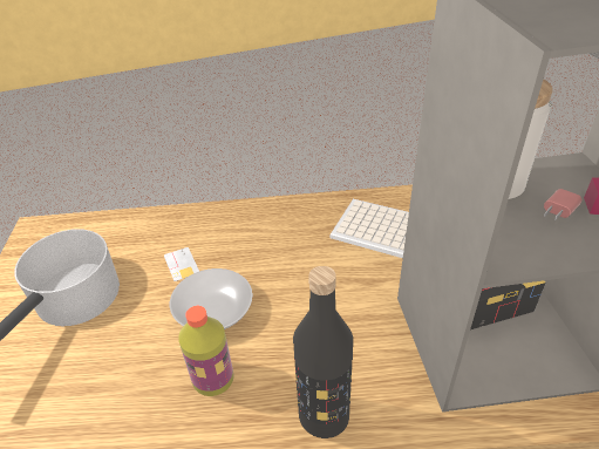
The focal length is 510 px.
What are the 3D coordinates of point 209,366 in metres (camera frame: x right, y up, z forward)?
(-0.135, -0.211, 0.748)

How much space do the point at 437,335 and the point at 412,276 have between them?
4.67 inches

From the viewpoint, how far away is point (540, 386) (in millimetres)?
795

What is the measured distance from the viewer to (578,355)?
83.5 cm

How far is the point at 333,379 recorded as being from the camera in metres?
0.65

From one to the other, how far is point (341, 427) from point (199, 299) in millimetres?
361

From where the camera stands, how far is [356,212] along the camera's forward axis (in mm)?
1115

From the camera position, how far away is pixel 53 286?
0.99 m

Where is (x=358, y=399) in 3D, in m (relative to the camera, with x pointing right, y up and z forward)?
(0.088, -0.269, 0.790)

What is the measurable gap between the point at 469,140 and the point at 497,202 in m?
0.08

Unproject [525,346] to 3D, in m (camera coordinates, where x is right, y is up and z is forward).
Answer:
(0.360, -0.197, 0.851)

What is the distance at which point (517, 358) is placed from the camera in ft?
2.74

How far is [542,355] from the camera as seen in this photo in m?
0.84

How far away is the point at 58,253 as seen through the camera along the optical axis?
1.00 m

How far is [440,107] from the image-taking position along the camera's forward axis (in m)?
0.64
